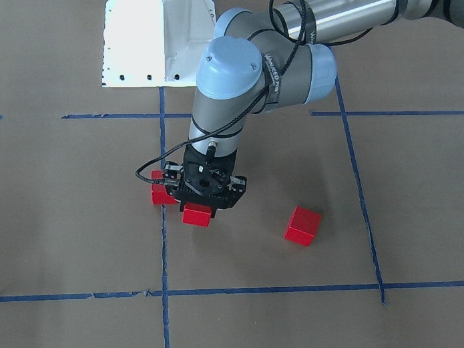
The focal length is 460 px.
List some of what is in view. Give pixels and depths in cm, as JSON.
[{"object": "torn horizontal blue tape", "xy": [41, 297], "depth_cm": 82.0}, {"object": "wrinkled vertical blue tape", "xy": [348, 137], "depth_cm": 99.7}]
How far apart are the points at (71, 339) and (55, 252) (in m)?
0.167
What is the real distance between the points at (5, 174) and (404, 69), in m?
0.922
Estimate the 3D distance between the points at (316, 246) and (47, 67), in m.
0.706
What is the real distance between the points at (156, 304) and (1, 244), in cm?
31.3
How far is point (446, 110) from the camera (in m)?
1.035
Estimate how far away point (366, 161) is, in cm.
97.0
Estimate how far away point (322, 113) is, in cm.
101.8
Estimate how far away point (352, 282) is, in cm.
85.5
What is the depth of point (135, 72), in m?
1.020
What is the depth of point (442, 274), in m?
0.876
